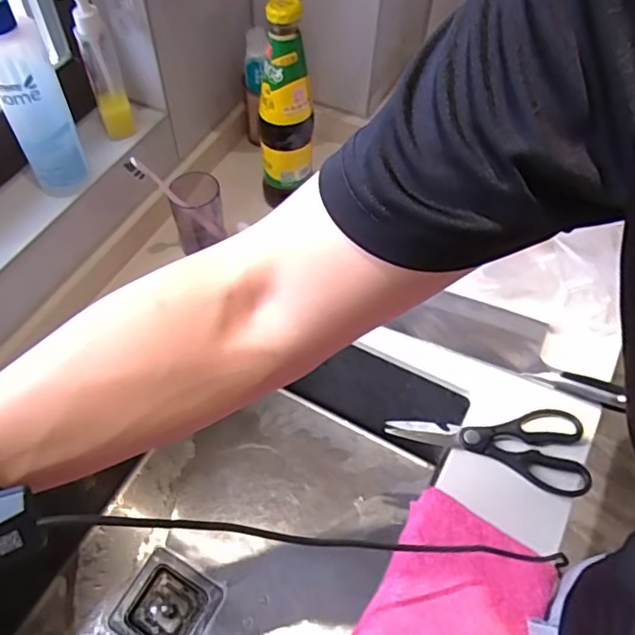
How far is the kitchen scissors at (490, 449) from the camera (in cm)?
58.8
